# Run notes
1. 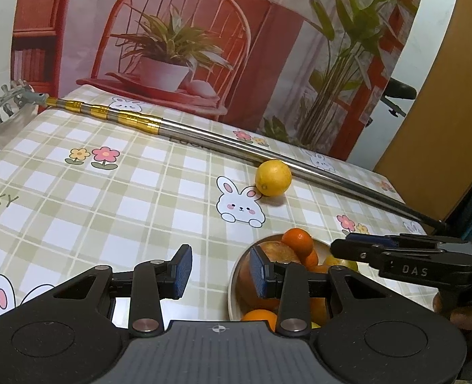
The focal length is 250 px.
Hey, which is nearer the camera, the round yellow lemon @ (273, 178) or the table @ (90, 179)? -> The table.
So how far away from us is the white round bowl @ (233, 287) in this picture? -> 8 in.
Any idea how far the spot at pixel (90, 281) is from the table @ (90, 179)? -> 10 in.
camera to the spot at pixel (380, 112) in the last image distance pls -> 39 in.
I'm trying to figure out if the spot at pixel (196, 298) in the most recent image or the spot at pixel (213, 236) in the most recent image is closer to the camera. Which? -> The spot at pixel (196, 298) in the most recent image.
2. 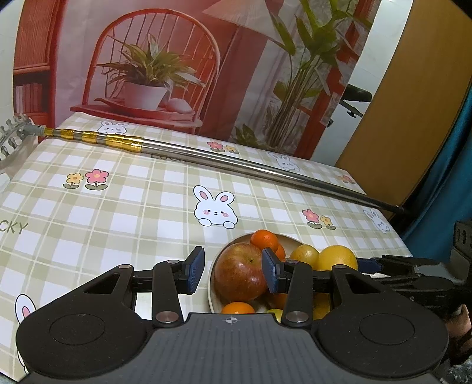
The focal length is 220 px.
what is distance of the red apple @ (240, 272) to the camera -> 8 in.
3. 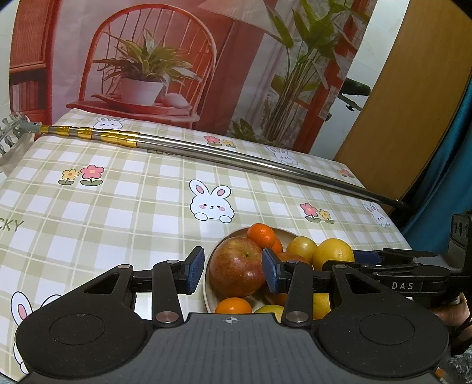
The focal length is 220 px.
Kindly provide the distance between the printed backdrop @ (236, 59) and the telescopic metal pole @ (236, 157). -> 15 in.
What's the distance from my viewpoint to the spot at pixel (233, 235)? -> 11 in.
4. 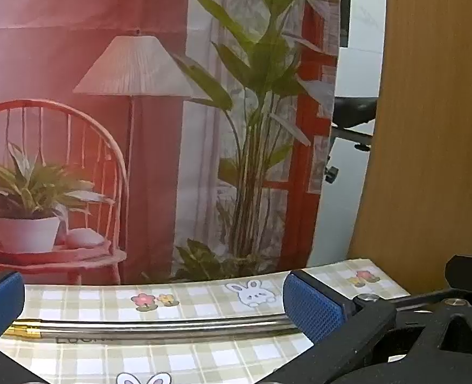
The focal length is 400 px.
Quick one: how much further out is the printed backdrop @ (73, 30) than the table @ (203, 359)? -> 5 in.
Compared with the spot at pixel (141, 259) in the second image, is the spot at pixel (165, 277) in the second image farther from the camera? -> No.
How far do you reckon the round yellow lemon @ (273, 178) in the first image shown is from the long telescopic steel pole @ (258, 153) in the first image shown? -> 4 in.
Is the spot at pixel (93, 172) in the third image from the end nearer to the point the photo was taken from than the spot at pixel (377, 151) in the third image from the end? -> Yes.
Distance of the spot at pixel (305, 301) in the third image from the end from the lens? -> 3 in.
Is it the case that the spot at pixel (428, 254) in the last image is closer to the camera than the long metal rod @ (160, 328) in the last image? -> No.
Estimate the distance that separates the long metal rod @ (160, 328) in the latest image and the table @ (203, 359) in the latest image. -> 3 in.
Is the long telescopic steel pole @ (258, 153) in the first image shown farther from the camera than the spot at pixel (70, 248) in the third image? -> Yes.
